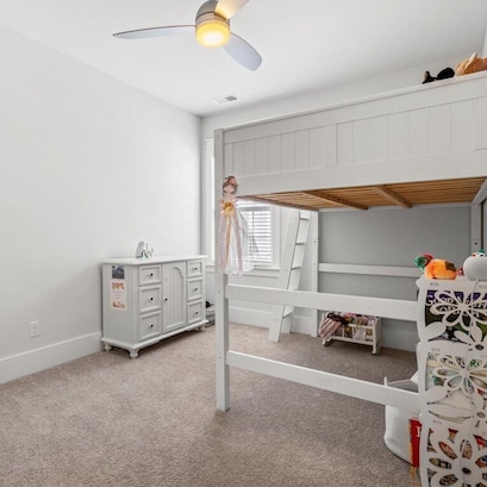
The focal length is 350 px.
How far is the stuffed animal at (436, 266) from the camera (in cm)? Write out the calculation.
Endpoints: (414, 259), (457, 275)
Actual span ~ 18.1 cm
Span in the image = sqrt((457 - 414)**2 + (275 - 259)**2) = 46 px
Distance from the camera = focal length * actual span / span in the image = 350 * 18.1 / 46 = 137.7 cm
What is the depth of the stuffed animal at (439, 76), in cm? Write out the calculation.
Endpoints: (423, 78), (454, 71)
Actual span ~ 13.8 cm
Span in the image = sqrt((454 - 423)**2 + (78 - 71)**2) = 32 px
Distance from the camera = focal length * actual span / span in the image = 350 * 13.8 / 32 = 150.9 cm
